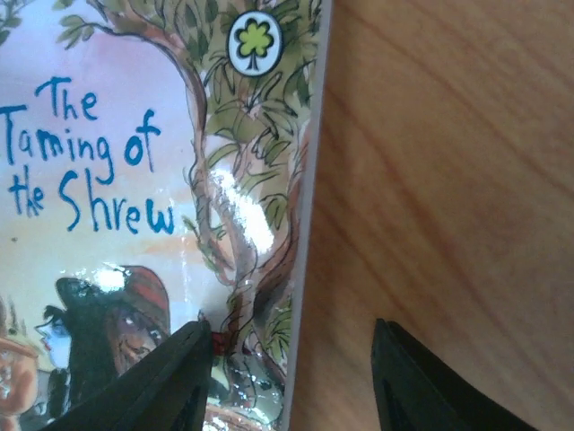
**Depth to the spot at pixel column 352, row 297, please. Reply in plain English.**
9.7 cm.

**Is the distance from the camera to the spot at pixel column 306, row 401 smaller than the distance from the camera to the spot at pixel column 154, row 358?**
No

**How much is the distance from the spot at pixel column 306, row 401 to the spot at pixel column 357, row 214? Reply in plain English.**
roughly 6.2 cm

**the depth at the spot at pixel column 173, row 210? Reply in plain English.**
9.0 cm from the camera.

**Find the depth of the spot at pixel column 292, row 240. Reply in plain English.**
About 8.3 cm.

